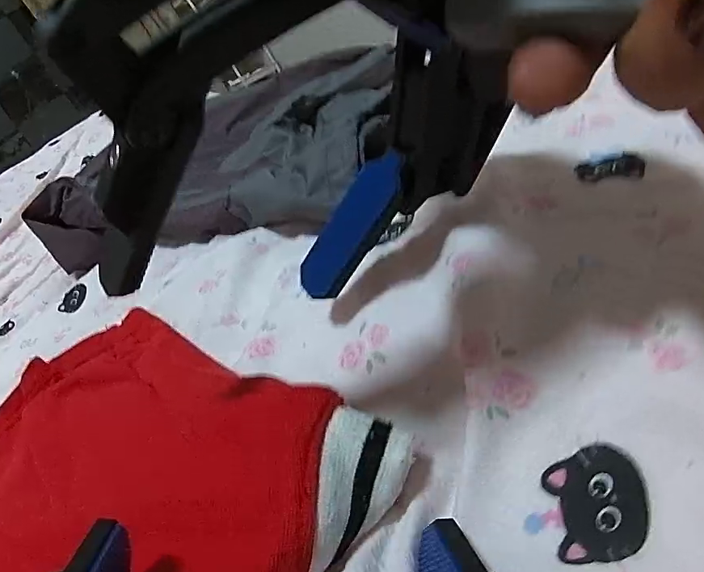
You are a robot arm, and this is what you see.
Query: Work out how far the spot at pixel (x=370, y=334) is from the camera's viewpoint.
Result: ~17.6 centimetres.
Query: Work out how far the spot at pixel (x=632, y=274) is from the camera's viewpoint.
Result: ~14.5 centimetres.
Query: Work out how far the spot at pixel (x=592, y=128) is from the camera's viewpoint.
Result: ~23.3 centimetres.
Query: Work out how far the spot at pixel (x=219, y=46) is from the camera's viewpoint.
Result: ~10.0 centimetres.
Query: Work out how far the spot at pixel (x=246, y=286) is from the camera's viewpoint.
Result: ~27.1 centimetres.
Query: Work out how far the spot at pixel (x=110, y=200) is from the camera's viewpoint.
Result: ~10.6 centimetres.
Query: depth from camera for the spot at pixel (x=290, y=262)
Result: ~27.3 centimetres.
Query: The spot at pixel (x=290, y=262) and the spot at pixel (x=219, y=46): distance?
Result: ~17.8 centimetres.
